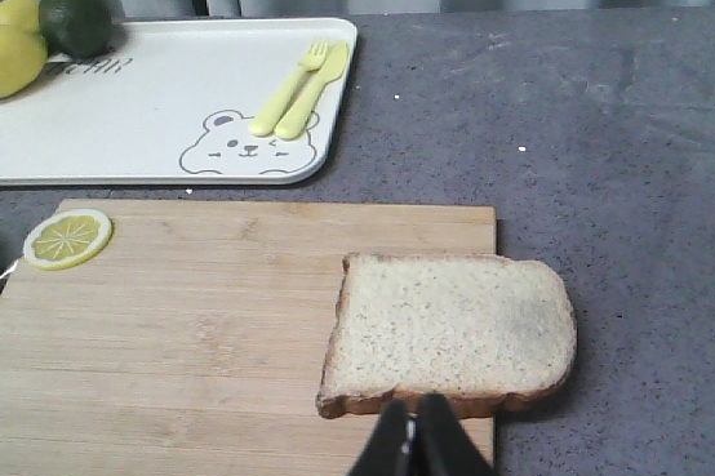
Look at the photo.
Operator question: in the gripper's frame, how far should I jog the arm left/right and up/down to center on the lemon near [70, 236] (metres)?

0.241 m left; 0.062 m down

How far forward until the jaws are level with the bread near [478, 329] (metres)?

Around 0.225 m

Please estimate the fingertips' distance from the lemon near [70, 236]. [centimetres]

Around 41.1 cm

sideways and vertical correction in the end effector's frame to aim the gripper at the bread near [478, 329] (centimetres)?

3.4 cm right; 8.4 cm down

